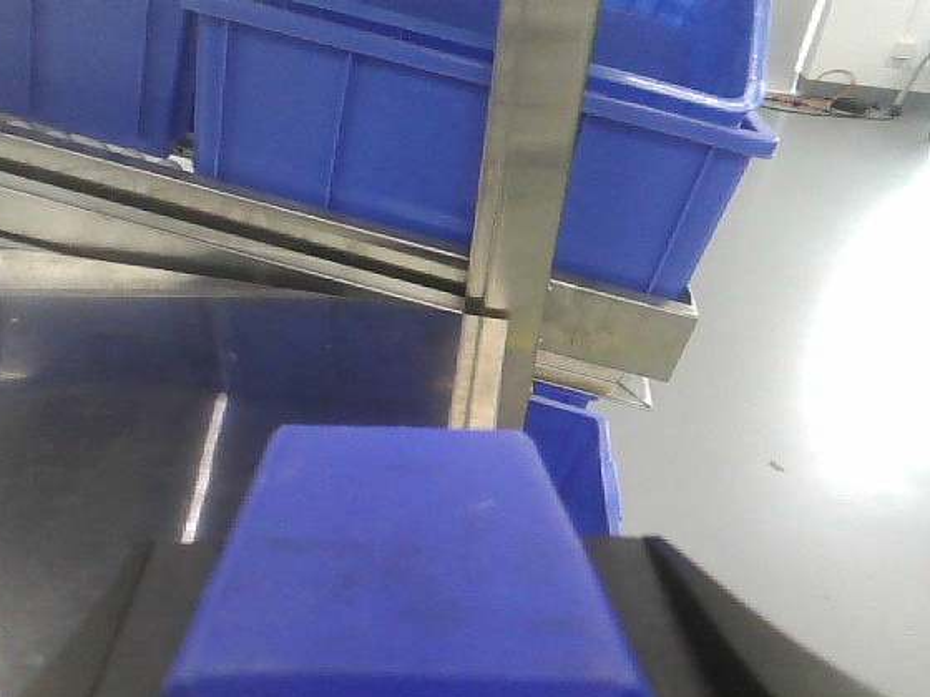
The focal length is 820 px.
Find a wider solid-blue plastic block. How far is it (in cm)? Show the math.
Position in the image: (404, 631)
Edge pixels: (198, 611), (610, 611)
Span in pixels = 610 - 198 = 412 px
Actual span ≈ 3.9 cm
Distance from the camera = focal length × actual span / span in pixels = 820 × 3.9 / 412 = 7.8 cm
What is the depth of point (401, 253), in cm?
69.1
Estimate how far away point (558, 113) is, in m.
0.566
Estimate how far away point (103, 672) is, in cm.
8.4
